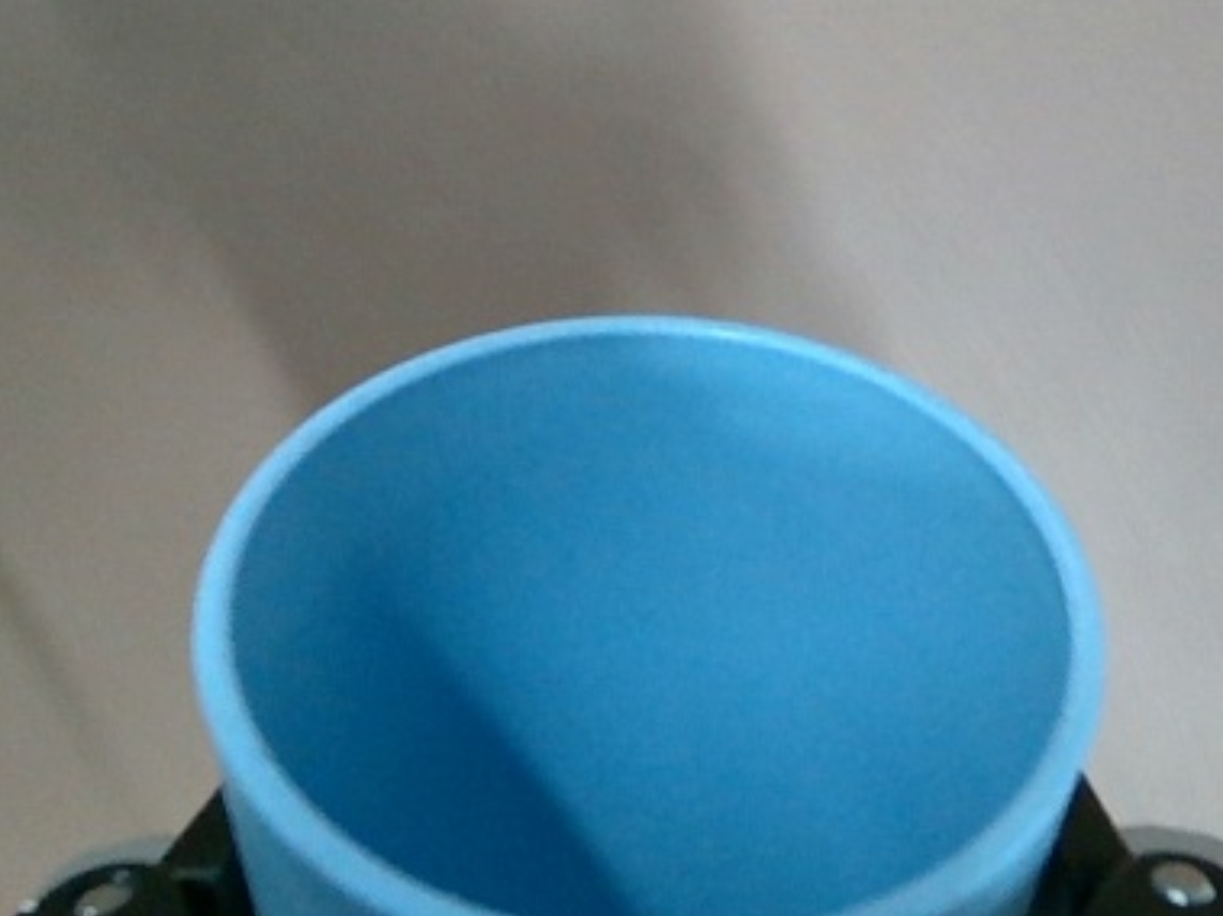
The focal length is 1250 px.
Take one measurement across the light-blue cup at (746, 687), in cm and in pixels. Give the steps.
Actual span ~ 7.6 cm
Endpoints: (198, 687), (1098, 687)
Span in the image = 1098 - 198 = 900 px
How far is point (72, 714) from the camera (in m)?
0.264
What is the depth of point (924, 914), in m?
0.091
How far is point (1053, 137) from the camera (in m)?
0.253
